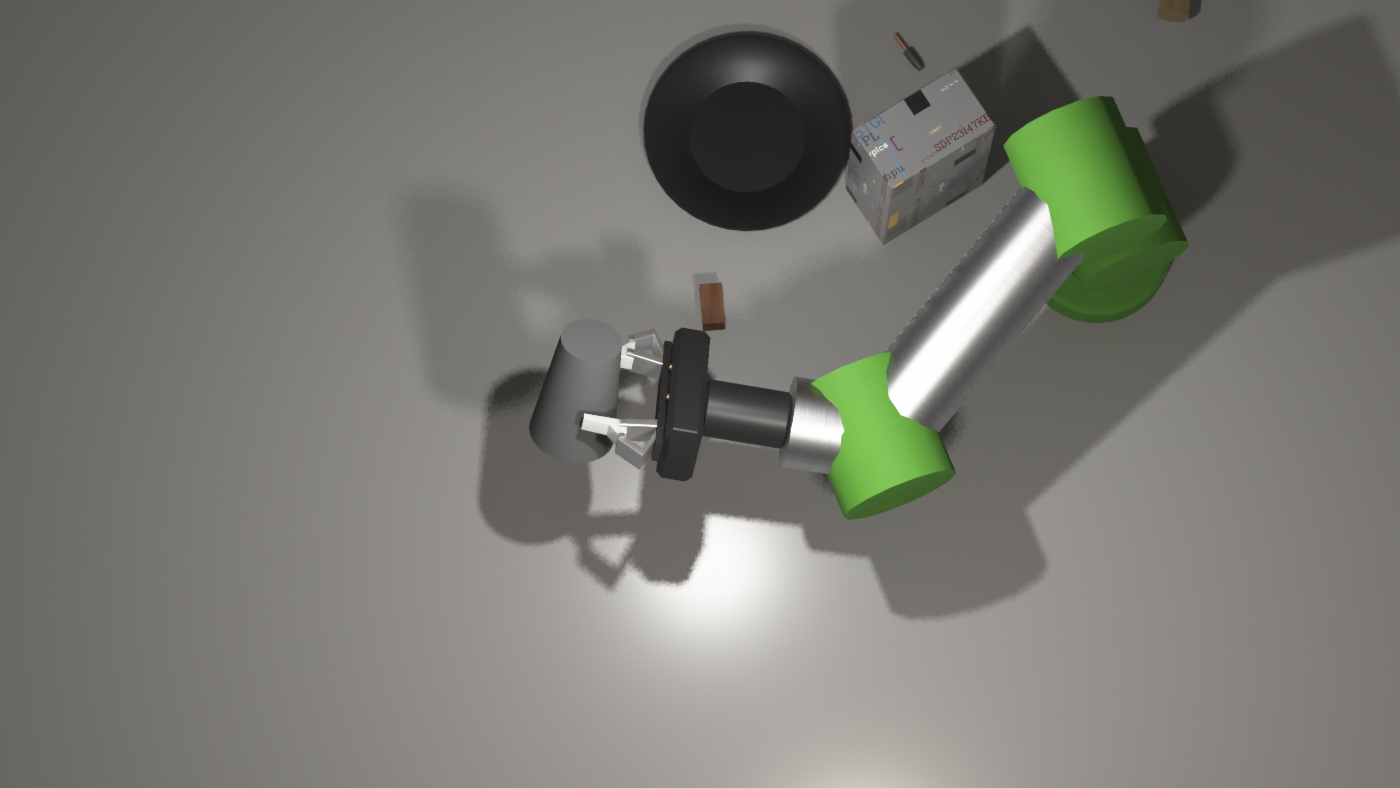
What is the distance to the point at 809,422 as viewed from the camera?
8.954ft

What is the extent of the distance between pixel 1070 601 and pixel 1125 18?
0.51 metres

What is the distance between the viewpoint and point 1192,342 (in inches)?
116.70

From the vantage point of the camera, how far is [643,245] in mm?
2988

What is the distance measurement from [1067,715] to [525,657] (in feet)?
1.47

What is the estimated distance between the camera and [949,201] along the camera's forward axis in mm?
2983

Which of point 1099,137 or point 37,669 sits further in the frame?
point 37,669

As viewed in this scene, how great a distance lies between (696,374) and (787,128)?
34.6cm

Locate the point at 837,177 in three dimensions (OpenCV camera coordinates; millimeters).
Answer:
(116, -183, 2984)

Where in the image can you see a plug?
[909, 54]

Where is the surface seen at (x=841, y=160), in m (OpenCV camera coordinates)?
(0.119, -0.197, 2.987)

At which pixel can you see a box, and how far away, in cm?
(919, 155), 283.2 cm

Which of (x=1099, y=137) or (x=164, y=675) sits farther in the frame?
(x=164, y=675)

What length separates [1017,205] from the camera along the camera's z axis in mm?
2727

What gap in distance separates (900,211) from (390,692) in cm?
57.6

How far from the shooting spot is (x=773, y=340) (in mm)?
2968

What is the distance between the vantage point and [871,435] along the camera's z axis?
272.2 cm

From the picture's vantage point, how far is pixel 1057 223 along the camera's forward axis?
2.71m
